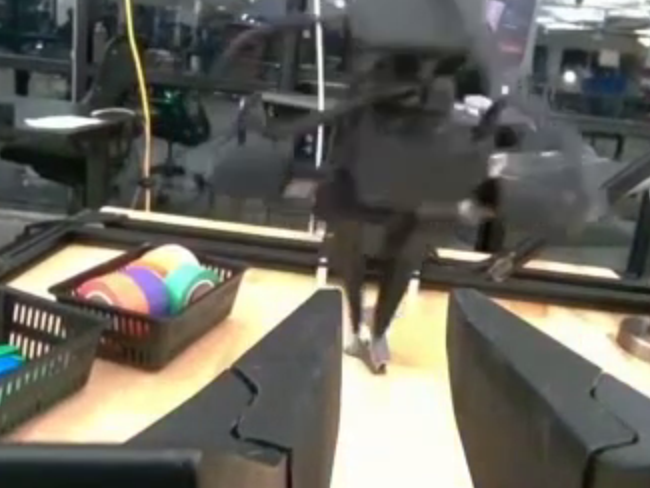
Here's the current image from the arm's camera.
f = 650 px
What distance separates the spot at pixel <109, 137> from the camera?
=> The depth is 229.3cm.
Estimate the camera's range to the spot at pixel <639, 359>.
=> Approximately 64.0cm.
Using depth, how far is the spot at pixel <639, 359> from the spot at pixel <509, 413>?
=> About 63.8cm, straight-line.
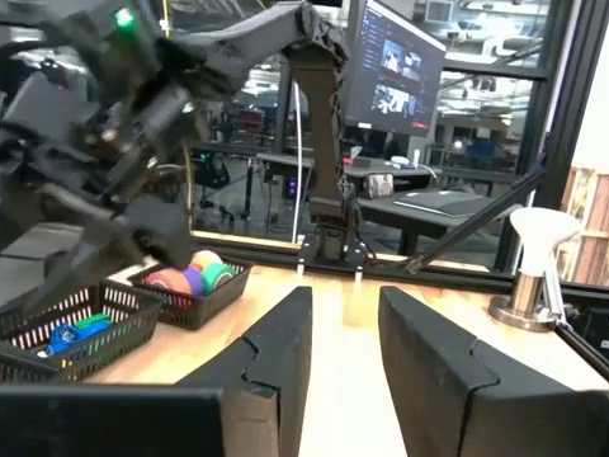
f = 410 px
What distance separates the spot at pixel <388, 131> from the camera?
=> The depth is 148.5cm.
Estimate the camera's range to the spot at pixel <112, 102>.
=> Approximately 30.5cm.
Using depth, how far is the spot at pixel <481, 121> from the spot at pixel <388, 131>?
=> About 231.7cm, straight-line.
